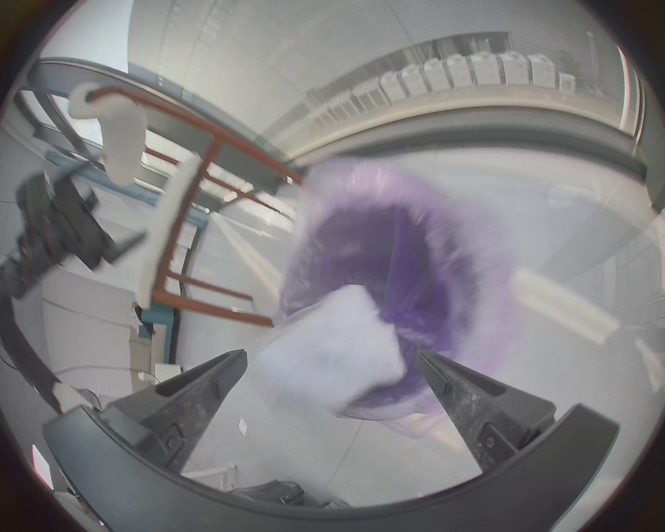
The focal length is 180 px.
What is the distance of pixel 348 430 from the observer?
1.127 feet

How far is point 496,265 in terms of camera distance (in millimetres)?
269
